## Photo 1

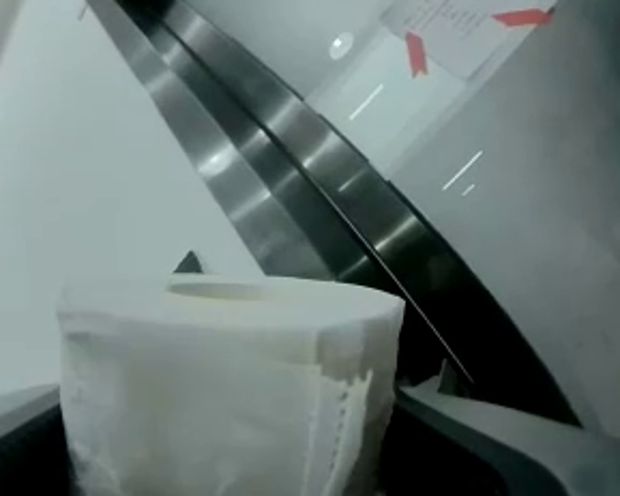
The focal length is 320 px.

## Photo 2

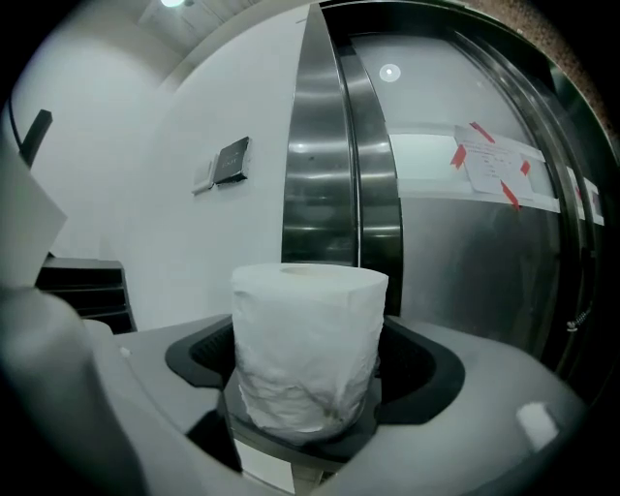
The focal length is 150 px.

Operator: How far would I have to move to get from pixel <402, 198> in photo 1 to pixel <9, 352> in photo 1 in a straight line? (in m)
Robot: 1.902
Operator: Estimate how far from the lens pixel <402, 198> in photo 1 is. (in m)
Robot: 0.566
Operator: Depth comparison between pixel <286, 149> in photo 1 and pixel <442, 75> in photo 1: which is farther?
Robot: pixel <286, 149> in photo 1
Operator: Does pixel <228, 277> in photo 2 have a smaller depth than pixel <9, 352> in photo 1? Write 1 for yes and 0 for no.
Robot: 1
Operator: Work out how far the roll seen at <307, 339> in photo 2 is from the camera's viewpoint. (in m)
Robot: 0.047
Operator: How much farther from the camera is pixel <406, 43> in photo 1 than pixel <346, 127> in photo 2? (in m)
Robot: 0.412
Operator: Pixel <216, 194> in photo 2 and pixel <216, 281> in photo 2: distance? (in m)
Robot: 0.183
